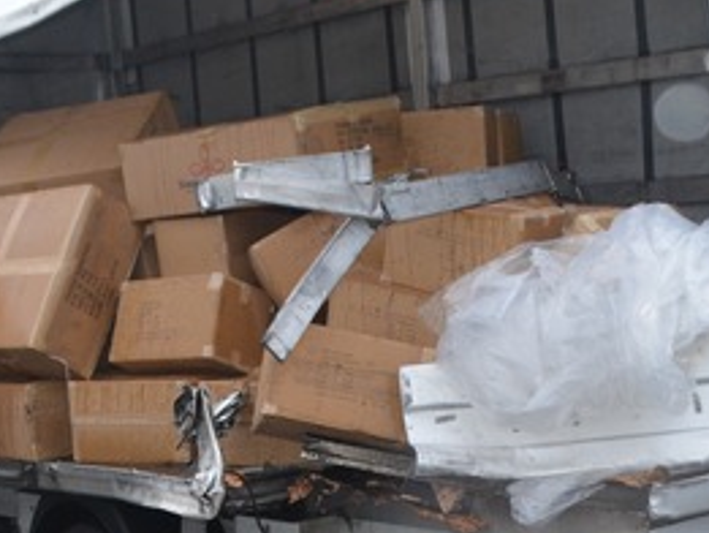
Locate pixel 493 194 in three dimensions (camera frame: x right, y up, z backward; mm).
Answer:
(501, 264, -5089)

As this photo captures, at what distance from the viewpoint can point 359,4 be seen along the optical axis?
20.1 ft

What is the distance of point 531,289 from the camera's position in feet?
13.0

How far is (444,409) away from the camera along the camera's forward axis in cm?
395

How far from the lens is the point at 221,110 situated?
6.96 metres

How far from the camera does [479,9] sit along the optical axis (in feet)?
18.8

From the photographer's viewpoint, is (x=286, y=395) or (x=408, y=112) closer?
(x=286, y=395)

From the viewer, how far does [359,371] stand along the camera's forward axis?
4179 mm

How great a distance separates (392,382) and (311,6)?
8.89 ft

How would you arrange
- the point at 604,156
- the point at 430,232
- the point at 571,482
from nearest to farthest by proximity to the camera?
the point at 571,482
the point at 430,232
the point at 604,156

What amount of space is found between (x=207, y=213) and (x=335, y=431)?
1.30m

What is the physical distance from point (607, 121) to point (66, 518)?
8.53ft

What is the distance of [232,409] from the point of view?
4.47m

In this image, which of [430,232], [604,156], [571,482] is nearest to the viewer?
[571,482]

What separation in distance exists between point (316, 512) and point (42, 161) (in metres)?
2.42

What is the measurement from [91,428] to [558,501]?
6.34 feet

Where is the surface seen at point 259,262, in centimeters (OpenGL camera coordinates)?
(-35, 1, -492)

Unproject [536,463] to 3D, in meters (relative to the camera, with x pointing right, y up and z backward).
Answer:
(0.48, -0.53, -3.76)

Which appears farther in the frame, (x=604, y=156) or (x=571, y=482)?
(x=604, y=156)

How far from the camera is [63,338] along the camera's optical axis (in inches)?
198

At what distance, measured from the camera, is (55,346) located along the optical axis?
197 inches

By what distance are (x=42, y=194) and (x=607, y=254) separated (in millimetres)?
2537

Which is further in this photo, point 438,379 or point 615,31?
point 615,31
